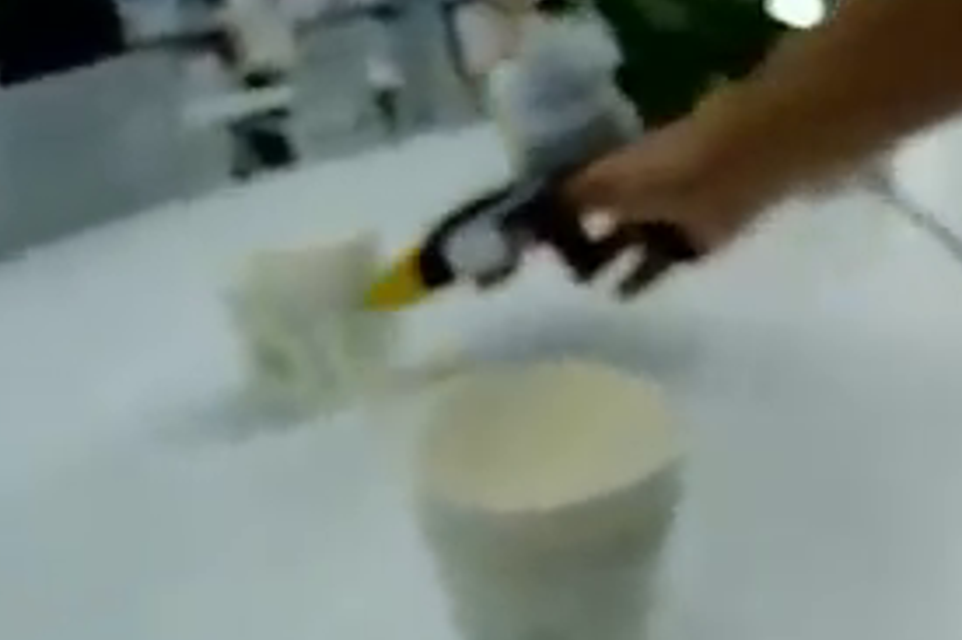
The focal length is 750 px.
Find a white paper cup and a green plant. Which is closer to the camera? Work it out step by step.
White paper cup: at (554, 456), depth ~ 18.4 cm
Green plant: at (687, 19), depth ~ 70.3 cm
Compare the depths: 18.4 < 70.3
Closer: white paper cup
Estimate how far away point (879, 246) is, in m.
0.616
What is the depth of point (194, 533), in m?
0.335
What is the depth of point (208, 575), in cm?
30.7
